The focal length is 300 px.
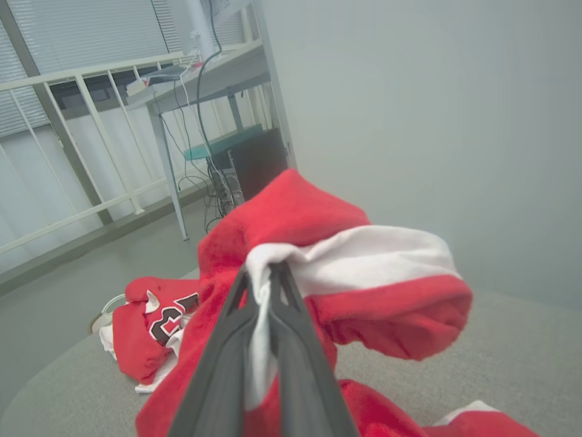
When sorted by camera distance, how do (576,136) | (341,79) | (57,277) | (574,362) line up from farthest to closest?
(57,277), (341,79), (576,136), (574,362)

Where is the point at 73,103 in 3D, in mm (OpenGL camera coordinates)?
(-1108, 588, -1392)

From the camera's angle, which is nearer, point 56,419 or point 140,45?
point 56,419

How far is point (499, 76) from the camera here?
439 millimetres

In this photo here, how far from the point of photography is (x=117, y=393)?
0.35 m

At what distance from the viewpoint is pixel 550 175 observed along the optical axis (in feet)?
1.49

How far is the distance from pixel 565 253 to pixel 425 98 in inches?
12.57

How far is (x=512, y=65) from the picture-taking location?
0.43 meters

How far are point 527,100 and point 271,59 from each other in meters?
0.46

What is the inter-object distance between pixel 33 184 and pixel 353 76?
64.53 inches

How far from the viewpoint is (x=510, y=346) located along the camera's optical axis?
0.31 m

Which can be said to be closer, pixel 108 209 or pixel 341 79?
pixel 341 79

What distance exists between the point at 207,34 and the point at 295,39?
351mm

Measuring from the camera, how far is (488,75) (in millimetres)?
446

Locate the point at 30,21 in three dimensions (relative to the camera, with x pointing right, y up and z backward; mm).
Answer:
(-1205, 917, -1210)

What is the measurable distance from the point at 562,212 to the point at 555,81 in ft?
0.61

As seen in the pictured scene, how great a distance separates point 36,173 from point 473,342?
1.85 meters

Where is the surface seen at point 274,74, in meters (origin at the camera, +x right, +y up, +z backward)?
(-0.036, 0.318, -0.654)

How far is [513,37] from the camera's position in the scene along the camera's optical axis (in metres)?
0.41

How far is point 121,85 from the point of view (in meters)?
1.50

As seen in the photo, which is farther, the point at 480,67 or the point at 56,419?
the point at 480,67

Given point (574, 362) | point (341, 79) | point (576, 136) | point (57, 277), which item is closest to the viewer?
point (574, 362)

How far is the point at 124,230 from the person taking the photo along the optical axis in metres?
1.54
